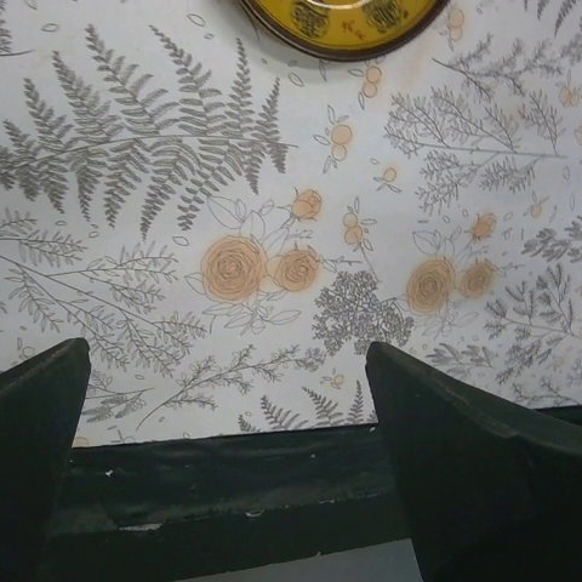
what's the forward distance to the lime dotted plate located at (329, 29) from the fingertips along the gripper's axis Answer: 0.177 m or so.
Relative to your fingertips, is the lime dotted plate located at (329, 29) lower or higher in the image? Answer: In the image, the lime dotted plate located at (329, 29) appears higher than the fingertips.
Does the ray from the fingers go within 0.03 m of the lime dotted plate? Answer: no
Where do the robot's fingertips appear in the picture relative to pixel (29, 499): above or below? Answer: In the picture, the robot's fingertips are above pixel (29, 499).
